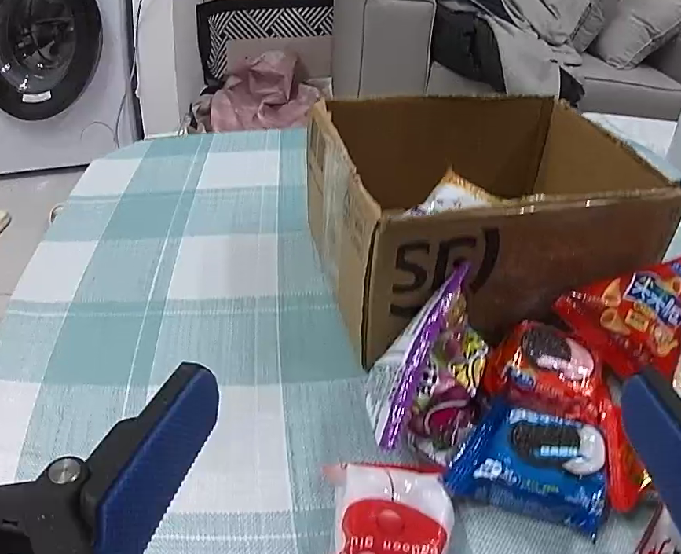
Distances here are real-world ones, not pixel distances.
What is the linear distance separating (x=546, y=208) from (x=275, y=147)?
1.553 ft

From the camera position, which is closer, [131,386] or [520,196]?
[131,386]

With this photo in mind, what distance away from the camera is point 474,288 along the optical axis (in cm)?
32.1

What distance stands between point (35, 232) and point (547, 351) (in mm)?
1865

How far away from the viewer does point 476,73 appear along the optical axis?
1483mm

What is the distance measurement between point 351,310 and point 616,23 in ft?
7.305

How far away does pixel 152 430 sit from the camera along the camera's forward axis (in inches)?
3.56

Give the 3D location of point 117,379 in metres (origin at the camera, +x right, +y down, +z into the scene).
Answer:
(-0.178, 0.083, 0.349)

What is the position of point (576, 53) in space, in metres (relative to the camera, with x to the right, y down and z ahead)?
(0.969, -0.934, 1.695)

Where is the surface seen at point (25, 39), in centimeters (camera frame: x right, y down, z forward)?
(-134.9, -90.2, 150.0)

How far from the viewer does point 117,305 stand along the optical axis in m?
0.415

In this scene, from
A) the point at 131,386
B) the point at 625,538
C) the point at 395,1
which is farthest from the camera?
the point at 395,1

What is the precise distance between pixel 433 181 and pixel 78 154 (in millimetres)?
1996

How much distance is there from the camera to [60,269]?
448mm

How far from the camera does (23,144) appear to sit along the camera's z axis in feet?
6.011

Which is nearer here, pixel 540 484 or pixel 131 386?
pixel 540 484

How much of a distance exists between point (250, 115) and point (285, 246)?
1666mm

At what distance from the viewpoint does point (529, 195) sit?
20.87 inches

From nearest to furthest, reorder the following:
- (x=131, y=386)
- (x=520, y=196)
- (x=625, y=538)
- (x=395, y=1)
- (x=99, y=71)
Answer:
(x=625, y=538)
(x=131, y=386)
(x=520, y=196)
(x=395, y=1)
(x=99, y=71)

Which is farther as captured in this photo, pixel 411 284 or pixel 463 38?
pixel 463 38

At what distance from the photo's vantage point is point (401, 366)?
27.7cm

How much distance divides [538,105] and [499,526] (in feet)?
1.350

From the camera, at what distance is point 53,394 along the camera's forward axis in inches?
13.00
